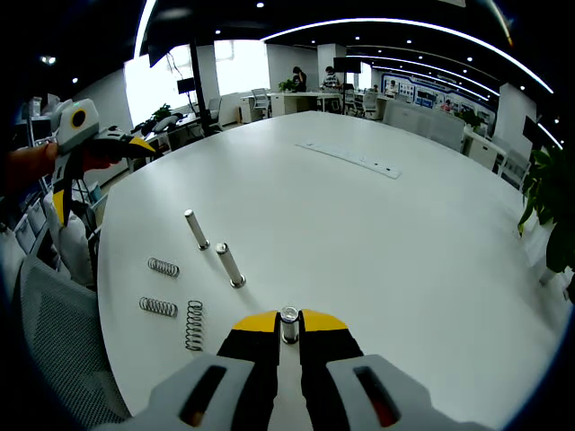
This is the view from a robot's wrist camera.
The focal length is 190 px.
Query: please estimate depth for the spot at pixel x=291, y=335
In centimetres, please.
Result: About 13.5 cm from the camera.
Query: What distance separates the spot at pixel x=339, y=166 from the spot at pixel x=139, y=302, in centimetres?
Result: Straight line: 43.8 cm.
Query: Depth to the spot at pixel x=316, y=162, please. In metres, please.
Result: Approximately 0.419 m.
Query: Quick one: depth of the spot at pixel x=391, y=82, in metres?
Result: It's 4.714 m away.
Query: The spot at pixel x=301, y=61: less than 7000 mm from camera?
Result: yes
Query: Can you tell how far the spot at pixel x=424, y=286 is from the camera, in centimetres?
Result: Around 17.0 cm.
